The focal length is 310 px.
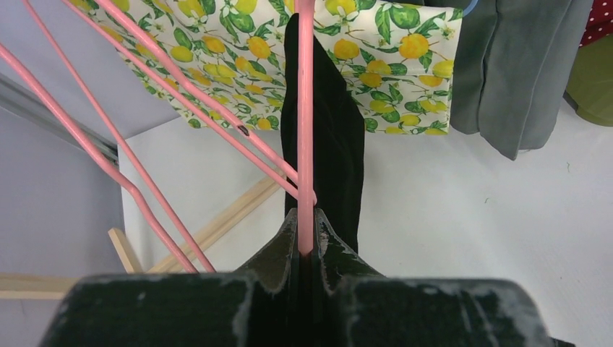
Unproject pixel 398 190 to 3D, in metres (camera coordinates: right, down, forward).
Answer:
(0.143, 0.026, 0.513)

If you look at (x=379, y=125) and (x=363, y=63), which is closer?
(x=363, y=63)

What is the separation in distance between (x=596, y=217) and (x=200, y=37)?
56.8 centimetres

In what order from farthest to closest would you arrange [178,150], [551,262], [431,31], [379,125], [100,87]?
1. [178,150]
2. [100,87]
3. [551,262]
4. [379,125]
5. [431,31]

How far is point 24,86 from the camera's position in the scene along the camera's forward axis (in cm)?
48.9

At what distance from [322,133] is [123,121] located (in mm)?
565

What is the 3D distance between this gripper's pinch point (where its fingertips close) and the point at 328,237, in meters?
0.048

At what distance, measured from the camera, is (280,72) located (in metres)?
0.300

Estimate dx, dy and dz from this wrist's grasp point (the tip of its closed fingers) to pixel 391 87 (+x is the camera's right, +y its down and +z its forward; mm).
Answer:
(75, -99, 138)

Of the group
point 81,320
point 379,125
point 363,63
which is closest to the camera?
point 81,320

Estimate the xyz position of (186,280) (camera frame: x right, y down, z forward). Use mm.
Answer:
(-13, 11, 33)

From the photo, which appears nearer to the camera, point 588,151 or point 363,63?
point 363,63

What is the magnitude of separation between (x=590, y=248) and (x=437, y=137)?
262 millimetres

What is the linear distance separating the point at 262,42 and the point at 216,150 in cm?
37.2

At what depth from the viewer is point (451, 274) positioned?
452mm

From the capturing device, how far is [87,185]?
1.890 ft

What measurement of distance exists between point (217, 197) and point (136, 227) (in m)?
0.161

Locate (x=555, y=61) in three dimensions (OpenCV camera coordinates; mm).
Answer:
(205, -96, 260)

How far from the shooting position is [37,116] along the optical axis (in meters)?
0.514

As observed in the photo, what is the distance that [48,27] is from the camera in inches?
17.06

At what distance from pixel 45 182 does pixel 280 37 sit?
0.481 m

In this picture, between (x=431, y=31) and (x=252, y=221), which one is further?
(x=252, y=221)

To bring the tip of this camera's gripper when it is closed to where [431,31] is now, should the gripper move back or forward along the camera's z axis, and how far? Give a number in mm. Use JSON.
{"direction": "forward", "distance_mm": 80}

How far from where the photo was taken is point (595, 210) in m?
0.450

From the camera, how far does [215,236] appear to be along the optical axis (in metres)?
0.522

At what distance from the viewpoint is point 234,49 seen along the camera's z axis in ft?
0.931

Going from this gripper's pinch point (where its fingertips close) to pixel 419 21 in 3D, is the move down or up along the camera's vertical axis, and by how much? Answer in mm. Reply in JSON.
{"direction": "up", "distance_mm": 129}
